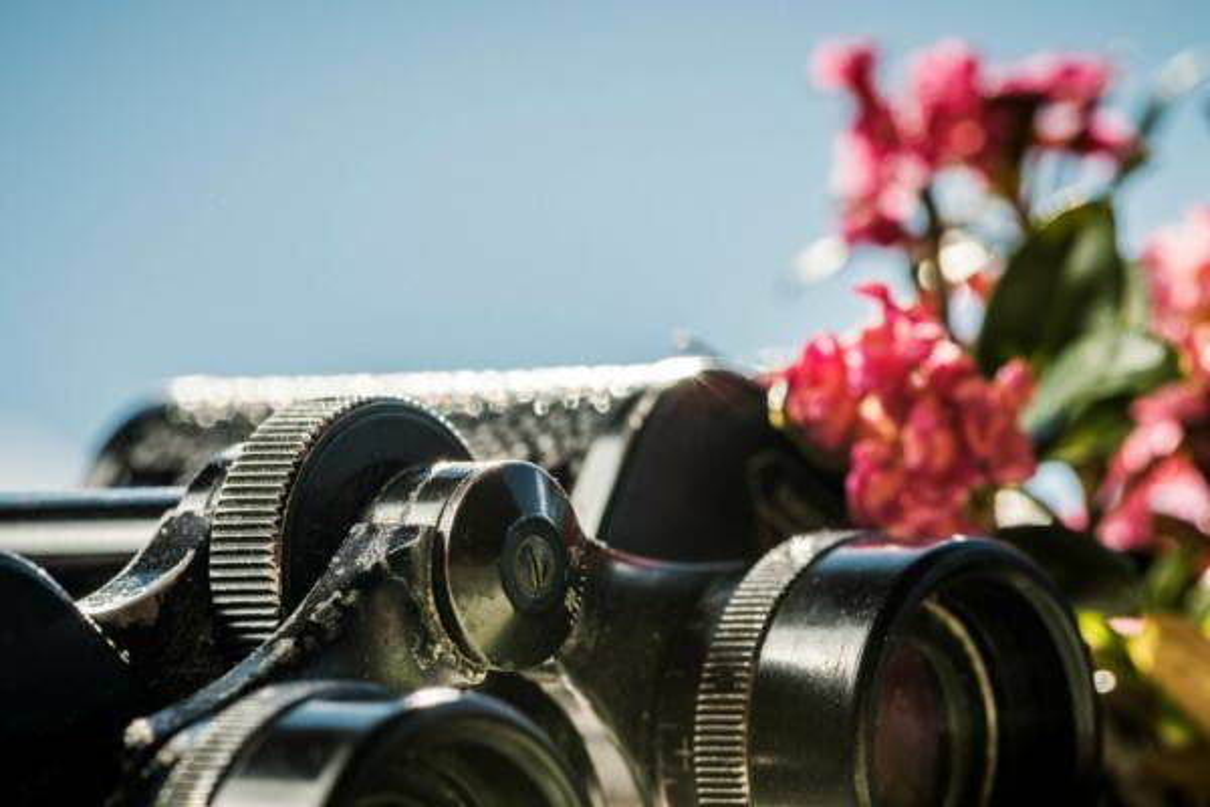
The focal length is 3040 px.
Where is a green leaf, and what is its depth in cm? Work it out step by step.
Pixel: (1055, 289)
Edge pixels: (985, 372), (1112, 210)
Size in the image = sqrt((1112 - 985)^2 + (372 - 210)^2) = 206 px
Physical size: about 3.0 cm
Depth = focal length * physical size / size in the image = 3040 * 3.0 / 206 = 44.3 cm
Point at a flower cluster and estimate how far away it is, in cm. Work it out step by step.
Pixel: (956, 126)
Edge pixels: (839, 150), (1102, 97)
Size in the image = sqrt((1102 - 839)^2 + (150 - 97)^2) = 268 px
Physical size: about 4.2 cm
Depth = focal length * physical size / size in the image = 3040 * 4.2 / 268 = 47.6 cm
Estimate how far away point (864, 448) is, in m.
0.413
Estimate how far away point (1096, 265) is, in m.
0.438
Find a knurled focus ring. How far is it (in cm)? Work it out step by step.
Pixel: (261, 517)
Edge pixels: (230, 640), (297, 404)
Size in the image = sqrt((297 - 230)^2 + (640 - 404)^2) = 245 px
Physical size: about 2.7 cm
Depth = focal length * physical size / size in the image = 3040 * 2.7 / 245 = 33.5 cm
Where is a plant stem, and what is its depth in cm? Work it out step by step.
Pixel: (934, 259)
Edge pixels: (928, 186), (946, 331)
Size in the image = sqrt((946 - 928)^2 + (331 - 186)^2) = 146 px
Physical size: about 2.3 cm
Depth = focal length * physical size / size in the image = 3040 * 2.3 / 146 = 47.9 cm
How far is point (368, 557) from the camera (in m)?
0.332
